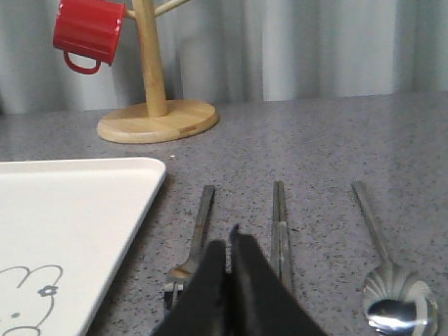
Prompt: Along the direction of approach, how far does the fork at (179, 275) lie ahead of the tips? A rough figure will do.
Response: 5 inches

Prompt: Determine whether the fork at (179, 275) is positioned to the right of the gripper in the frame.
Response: No

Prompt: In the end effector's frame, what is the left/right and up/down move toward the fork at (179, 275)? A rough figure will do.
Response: 1 inch to the left and 4 inches down

